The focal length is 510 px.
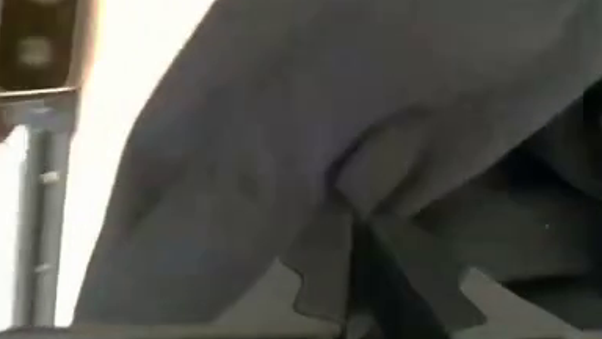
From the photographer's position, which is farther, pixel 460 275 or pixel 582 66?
pixel 582 66

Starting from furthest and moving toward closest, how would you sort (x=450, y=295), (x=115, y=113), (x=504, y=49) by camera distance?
(x=115, y=113)
(x=504, y=49)
(x=450, y=295)

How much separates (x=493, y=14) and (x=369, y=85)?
34 millimetres

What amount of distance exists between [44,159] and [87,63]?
3.9 centimetres

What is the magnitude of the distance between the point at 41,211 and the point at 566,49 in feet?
0.580

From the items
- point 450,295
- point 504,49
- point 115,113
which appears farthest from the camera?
point 115,113

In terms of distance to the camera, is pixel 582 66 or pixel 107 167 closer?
pixel 582 66

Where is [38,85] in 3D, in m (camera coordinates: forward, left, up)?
(0.143, 0.074, 0.024)

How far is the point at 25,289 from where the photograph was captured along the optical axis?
194mm

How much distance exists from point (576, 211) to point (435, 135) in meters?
0.053

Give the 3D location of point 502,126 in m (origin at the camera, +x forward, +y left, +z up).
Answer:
(0.122, -0.049, 0.011)

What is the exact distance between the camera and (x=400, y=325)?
7.9 cm

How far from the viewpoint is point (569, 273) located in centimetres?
14.0

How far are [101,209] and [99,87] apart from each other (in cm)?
4.4

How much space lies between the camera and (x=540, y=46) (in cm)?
11.8

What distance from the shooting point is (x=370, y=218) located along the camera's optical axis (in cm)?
9.7

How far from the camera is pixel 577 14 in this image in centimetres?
11.6

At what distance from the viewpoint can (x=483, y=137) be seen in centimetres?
12.2

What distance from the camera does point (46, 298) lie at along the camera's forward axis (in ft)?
0.636

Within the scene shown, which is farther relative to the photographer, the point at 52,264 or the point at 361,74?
the point at 52,264

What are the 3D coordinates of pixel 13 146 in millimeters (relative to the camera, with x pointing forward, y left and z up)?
(182, 102, 8)

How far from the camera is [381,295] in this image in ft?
0.292

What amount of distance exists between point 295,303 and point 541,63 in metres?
0.090
